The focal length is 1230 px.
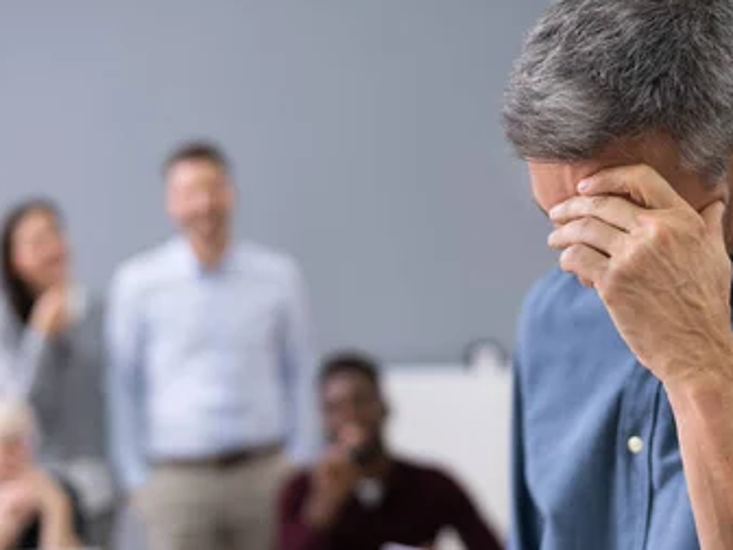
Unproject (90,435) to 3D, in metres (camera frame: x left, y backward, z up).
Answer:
(0.84, -3.74, -0.49)

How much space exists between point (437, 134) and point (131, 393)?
1.55 meters

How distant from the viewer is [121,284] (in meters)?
4.01

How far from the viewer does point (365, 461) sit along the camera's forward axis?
3.10 m

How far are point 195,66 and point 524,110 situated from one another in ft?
12.2

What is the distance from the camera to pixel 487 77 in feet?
15.5

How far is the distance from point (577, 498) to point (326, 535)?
1.95 meters

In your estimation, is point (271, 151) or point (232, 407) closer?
point (232, 407)

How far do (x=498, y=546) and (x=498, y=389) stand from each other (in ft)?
4.33

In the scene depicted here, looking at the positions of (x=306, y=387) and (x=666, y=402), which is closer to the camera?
(x=666, y=402)

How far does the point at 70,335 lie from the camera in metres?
3.75

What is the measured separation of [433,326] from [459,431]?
502 mm

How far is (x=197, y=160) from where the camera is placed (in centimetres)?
376

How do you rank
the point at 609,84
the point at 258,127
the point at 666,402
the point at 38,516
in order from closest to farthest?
1. the point at 609,84
2. the point at 666,402
3. the point at 38,516
4. the point at 258,127

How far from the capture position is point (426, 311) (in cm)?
467

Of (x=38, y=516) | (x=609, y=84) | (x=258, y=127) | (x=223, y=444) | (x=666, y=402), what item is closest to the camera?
(x=609, y=84)

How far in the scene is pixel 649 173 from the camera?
0.87 meters

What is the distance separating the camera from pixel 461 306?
15.4 ft

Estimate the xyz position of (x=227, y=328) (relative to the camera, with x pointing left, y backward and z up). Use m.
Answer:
(0.44, -3.92, -0.17)

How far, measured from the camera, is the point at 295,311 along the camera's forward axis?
4008 mm

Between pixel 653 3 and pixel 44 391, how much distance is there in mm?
3080

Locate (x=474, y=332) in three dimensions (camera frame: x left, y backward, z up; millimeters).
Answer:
(-413, -4702, -222)

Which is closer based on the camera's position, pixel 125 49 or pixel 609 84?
pixel 609 84
